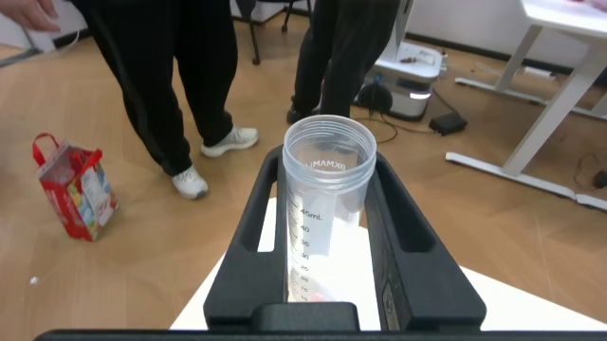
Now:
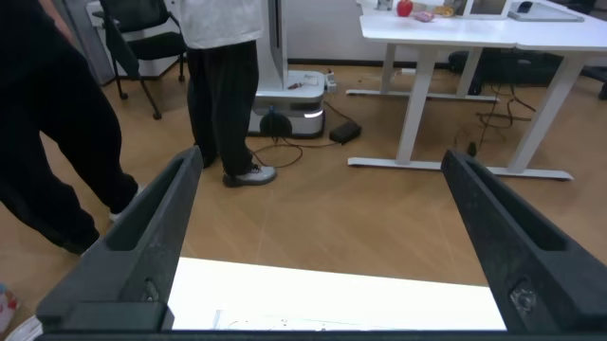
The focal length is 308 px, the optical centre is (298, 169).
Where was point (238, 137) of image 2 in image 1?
[345, 101]
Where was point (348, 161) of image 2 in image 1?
[446, 155]
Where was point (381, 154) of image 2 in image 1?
[485, 157]
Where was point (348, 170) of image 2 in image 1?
[444, 165]
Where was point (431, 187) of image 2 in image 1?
[537, 209]
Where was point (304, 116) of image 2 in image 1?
[410, 95]
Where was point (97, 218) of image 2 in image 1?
[192, 147]
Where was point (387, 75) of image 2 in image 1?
[511, 70]
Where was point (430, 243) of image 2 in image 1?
[525, 271]
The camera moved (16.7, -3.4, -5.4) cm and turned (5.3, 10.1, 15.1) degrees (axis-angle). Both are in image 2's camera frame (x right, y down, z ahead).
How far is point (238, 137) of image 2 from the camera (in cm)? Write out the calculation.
Match in image 1: (345, 101)
Lens distortion: small
Without the rotation = (345, 101) rotated by (-5.3, -10.1, -15.1) degrees = (275, 128)
Disparity in x = 275 - 238 = 37 px
Pixels from centre = 275 - 298 = -23 px
Depth = (focal length * move right - pixels from centre * move ahead) / disparity = (308 * 16.7 - (-23) * (-5.4)) / 37 = (5143.6 - 124.2) / 37 = 5019.4 / 37 = 135.7 cm
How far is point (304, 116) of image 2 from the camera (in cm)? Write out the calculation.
Match in image 1: (410, 95)
Lens distortion: small
Without the rotation = (410, 95) rotated by (-5.3, -10.1, -15.1) degrees = (333, 109)
Disparity in x = 333 - 304 = 29 px
Pixels from centre = 333 - 298 = 35 px
Depth = (focal length * move right - pixels from centre * move ahead) / disparity = (308 * 16.7 - 35 * (-5.4)) / 29 = (5143.6 - (-189)) / 29 = 5332.6 / 29 = 183.9 cm
